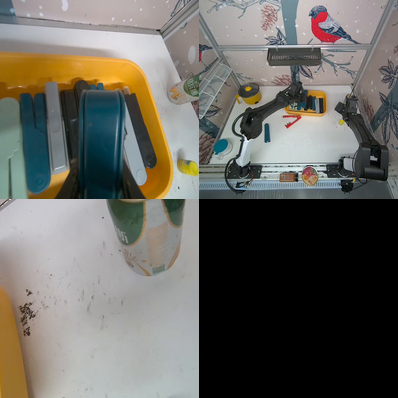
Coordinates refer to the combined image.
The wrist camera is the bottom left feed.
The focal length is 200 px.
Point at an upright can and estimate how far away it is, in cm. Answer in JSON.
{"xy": [146, 210], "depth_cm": 15.0}
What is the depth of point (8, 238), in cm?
35.0
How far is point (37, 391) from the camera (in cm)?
25.1
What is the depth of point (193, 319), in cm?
21.9
